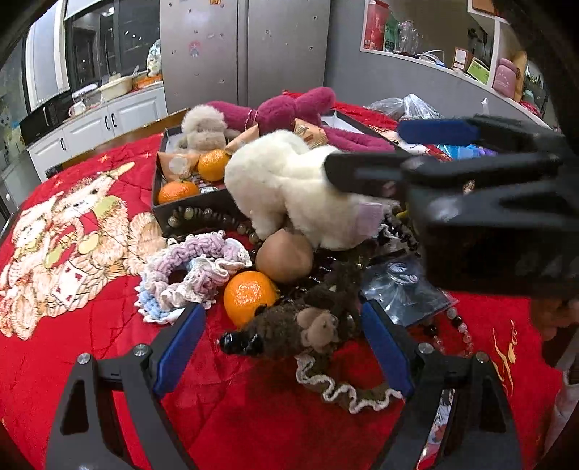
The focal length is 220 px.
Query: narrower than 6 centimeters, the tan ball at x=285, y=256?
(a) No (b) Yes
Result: (b)
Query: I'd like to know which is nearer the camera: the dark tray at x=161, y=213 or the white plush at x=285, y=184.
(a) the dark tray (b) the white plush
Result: (b)
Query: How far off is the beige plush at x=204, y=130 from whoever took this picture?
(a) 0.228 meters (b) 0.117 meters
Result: (a)
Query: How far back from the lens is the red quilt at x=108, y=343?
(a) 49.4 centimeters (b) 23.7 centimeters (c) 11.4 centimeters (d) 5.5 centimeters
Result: (c)
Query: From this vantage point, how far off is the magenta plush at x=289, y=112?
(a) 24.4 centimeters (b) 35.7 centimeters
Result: (a)
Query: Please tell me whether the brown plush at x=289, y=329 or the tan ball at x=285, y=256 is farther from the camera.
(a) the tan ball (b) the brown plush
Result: (a)
